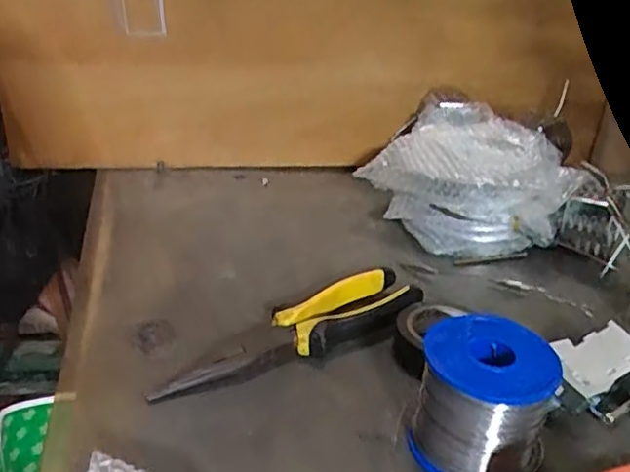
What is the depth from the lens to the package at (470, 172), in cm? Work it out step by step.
Edge pixels: (354, 176), (585, 176)
Actual size across the line of sight: about 20.9 cm
Apparent size = 585 - 354 = 231 px
Focal length: about 640 px
Depth = focal length * actual size / apparent size = 640 * 20.9 / 231 = 57.9 cm
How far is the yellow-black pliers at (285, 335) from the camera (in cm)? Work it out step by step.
Edge pixels: (154, 402), (406, 285)
Actual size across the line of sight: about 17.8 cm
Apparent size = sqrt((406 - 154)^2 + (402 - 285)^2) = 278 px
Depth = focal length * actual size / apparent size = 640 * 17.8 / 278 = 41.0 cm
